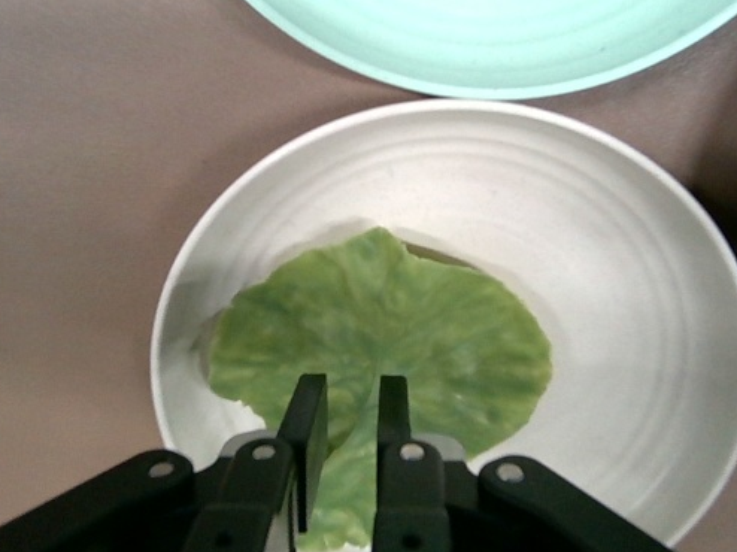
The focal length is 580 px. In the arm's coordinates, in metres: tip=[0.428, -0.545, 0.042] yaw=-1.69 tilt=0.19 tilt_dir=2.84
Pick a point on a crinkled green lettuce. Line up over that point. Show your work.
Crinkled green lettuce: pixel (358, 311)
Spot straight below the gripper: (361, 362)
Error right in the picture ≈ 0.000 m
Error up in the picture ≈ 0.020 m
Picture right, in the arm's axes = (cos(yaw), sin(yaw)) = (cos(-1.69), sin(-1.69)) = (-0.119, -0.993)
Picture up, in the arm's axes = (-sin(yaw), cos(yaw)) = (0.993, -0.119)
Move = error right * picture right + error up * picture up = 0.000 * (-0.119, -0.993) + 0.020 * (0.993, -0.119) = (0.020, -0.002) m
Target = tip + move = (0.428, -0.545) + (0.020, -0.002) = (0.448, -0.547) m
Length of the move = sqrt(0.020^2 + (-0.002)^2) = 0.02010 m
Lined up already (within 0.02 m)? 0.02010 >= 0.02, so no
